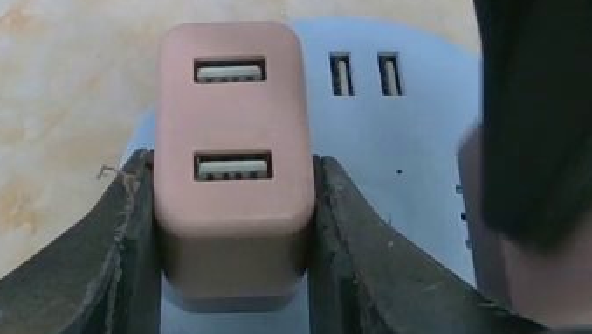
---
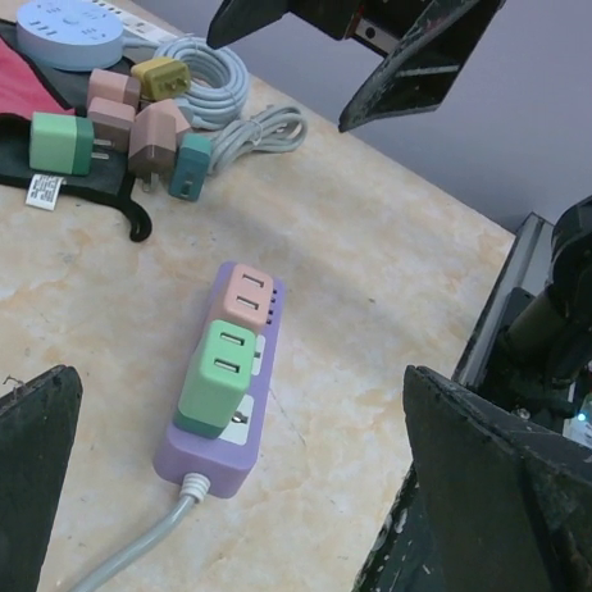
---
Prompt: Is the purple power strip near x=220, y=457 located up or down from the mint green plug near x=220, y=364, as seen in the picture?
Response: down

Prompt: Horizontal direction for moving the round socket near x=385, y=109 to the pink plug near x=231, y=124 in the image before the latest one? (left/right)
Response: left

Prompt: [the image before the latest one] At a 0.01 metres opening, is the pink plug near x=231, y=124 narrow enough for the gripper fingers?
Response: No.

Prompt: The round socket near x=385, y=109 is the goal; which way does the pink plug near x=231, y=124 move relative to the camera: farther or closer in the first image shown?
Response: farther

